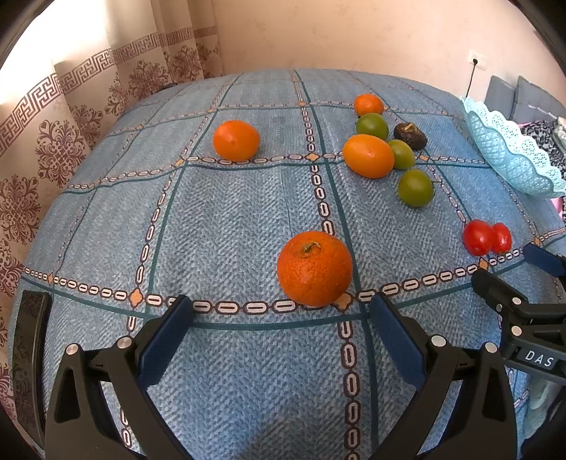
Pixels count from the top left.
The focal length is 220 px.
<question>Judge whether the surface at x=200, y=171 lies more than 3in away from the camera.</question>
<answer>Yes</answer>
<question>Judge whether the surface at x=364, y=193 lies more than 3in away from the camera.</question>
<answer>Yes</answer>
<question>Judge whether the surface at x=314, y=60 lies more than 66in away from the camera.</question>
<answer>No</answer>
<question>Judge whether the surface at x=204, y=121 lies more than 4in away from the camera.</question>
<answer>Yes</answer>
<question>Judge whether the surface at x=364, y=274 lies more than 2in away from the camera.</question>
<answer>Yes</answer>
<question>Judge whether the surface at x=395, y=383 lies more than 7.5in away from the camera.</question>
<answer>No</answer>
